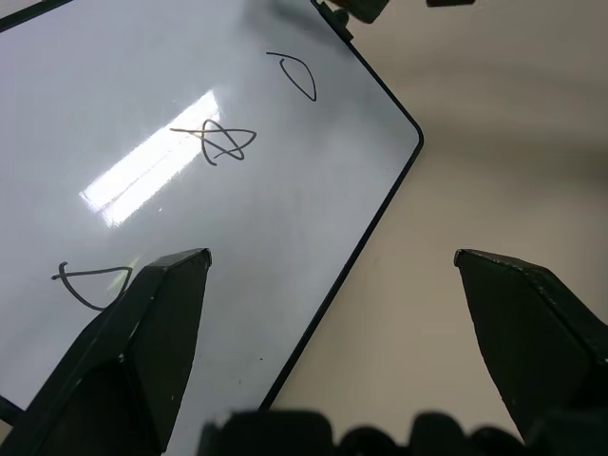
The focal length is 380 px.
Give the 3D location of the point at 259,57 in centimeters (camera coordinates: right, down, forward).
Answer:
(-2.8, -11.0, 23.7)

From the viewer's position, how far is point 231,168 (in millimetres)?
215

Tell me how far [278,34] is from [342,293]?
0.17 metres

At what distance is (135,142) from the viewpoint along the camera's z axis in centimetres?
19.0

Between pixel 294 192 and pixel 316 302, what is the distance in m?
0.07

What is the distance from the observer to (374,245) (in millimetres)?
265

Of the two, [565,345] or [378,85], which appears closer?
[565,345]

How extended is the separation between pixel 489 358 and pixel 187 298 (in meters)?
0.07

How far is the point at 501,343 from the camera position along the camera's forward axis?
81mm

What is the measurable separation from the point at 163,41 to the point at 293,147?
0.10 metres

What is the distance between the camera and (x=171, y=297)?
0.07 m

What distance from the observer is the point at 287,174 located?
23.8cm

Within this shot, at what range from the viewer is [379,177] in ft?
0.93

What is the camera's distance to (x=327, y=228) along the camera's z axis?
0.25 meters

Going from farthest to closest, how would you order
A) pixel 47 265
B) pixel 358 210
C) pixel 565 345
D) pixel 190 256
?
pixel 358 210 → pixel 47 265 → pixel 190 256 → pixel 565 345

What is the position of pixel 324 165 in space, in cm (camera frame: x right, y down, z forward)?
(1.4, -4.3, 25.5)

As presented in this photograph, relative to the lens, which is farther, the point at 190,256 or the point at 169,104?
the point at 169,104

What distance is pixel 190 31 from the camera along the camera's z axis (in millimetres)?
219

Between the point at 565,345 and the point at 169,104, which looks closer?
the point at 565,345

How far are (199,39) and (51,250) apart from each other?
0.474 feet

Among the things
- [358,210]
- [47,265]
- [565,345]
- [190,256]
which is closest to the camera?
[565,345]

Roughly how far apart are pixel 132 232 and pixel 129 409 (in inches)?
5.16

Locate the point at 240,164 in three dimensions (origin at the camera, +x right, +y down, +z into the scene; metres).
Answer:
(-0.037, -0.038, 0.219)
